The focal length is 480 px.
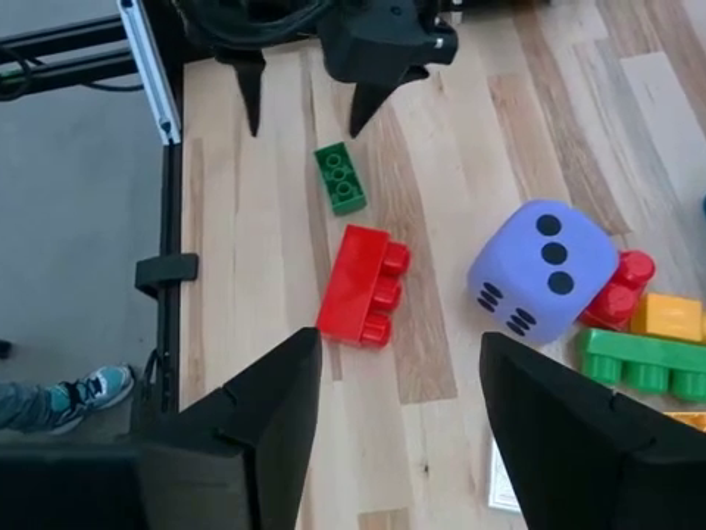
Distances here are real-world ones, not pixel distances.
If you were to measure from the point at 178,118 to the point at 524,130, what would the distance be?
354mm

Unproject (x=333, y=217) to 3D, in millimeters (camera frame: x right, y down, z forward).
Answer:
(-19, -45, 448)

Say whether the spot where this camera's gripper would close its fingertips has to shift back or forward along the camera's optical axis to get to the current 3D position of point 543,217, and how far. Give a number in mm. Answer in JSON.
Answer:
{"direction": "forward", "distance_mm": 228}

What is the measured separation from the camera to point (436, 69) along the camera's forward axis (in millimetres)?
494

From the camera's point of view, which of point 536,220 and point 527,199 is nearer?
point 536,220

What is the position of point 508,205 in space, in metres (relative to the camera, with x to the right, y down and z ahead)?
(0.140, -0.054, 0.429)

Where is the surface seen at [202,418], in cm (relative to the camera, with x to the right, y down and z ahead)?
(-2.0, 2.1, 6.4)

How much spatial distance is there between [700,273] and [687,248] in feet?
0.076

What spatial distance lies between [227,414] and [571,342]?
369 mm

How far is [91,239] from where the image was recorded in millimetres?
1483

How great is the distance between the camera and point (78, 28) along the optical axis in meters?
0.557

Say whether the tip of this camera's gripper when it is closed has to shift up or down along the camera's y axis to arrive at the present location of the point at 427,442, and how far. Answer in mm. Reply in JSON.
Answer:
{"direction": "down", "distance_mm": 118}

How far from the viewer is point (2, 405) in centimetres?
99.2

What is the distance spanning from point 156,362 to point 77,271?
1228mm

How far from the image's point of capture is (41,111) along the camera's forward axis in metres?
1.711

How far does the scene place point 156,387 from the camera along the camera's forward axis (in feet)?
1.320

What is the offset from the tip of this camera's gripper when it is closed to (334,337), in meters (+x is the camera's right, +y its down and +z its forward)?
(-0.026, 0.039, 0.274)

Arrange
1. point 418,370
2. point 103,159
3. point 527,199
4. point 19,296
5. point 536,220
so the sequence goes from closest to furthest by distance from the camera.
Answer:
point 536,220
point 418,370
point 527,199
point 19,296
point 103,159

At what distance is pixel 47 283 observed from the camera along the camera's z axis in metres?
1.445

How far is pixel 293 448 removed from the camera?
0.262 feet

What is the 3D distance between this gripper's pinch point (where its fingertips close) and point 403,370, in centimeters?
28.9

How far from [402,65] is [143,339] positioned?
1.278 metres

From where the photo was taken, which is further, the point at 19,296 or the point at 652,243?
the point at 19,296

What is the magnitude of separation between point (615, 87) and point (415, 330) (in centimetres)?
31.0

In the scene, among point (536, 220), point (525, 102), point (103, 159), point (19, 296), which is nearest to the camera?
point (536, 220)

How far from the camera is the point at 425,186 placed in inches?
17.59

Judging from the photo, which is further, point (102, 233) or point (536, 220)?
point (102, 233)
